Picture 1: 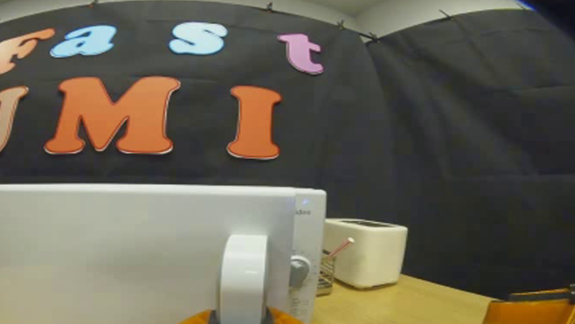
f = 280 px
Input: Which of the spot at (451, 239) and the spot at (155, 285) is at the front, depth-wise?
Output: spot at (155, 285)
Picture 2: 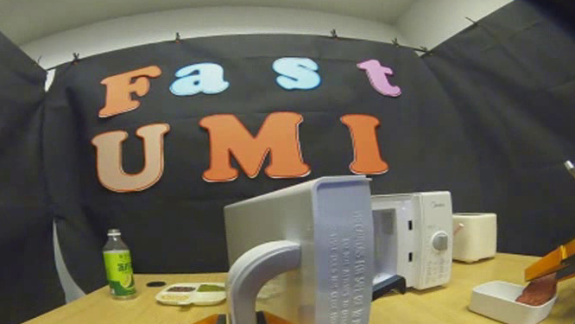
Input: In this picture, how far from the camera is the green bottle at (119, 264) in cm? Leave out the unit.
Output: 49.5
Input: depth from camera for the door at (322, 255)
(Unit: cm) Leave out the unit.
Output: 10.7
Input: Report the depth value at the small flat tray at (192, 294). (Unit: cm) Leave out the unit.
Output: 53.3
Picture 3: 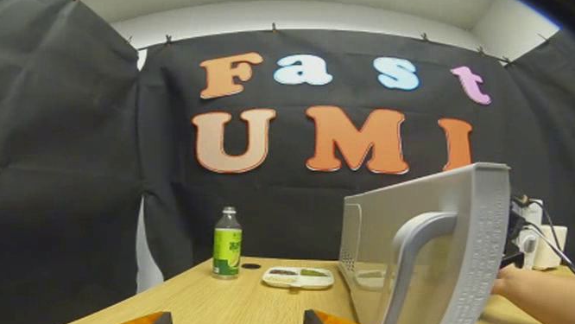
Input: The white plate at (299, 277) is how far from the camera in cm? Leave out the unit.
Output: 61.3
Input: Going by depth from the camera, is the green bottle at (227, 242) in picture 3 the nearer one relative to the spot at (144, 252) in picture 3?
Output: Yes
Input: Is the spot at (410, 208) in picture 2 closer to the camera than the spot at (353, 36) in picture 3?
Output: Yes
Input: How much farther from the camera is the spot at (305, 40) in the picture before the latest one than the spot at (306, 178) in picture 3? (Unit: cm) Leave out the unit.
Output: 20.9
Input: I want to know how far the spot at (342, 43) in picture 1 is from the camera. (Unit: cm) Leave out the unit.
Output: 93.6
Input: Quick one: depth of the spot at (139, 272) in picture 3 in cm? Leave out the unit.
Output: 91.7
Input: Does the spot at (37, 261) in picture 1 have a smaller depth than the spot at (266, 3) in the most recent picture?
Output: Yes
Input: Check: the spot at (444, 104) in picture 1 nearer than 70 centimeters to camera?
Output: No
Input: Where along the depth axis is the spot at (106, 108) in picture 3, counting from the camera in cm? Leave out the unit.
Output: 88.9
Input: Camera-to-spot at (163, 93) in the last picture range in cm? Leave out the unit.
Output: 114.9
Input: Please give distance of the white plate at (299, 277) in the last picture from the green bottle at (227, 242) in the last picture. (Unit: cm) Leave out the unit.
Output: 20.3
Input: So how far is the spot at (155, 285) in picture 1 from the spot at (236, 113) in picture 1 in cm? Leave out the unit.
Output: 67.5
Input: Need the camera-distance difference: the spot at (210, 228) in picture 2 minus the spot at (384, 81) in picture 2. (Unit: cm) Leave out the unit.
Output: -19.4
